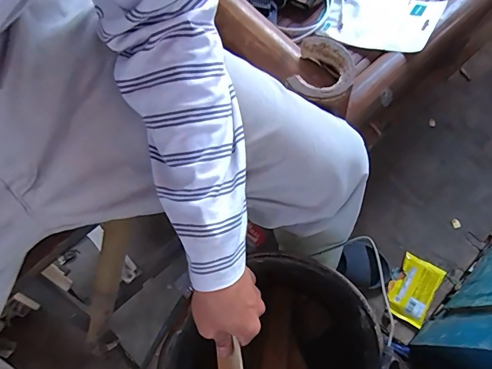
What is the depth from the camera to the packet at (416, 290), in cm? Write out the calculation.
Opposite edges: (427, 261), (398, 318)
Real span parallel to the image plane ≈ 14.5 cm
Apparent span = √((427 - 398)² + (318 - 261)²) = 64 px
Focal length ≈ 380 px
Depth = focal length × real span / apparent span = 380 × 14.5 / 64 = 86.1 cm
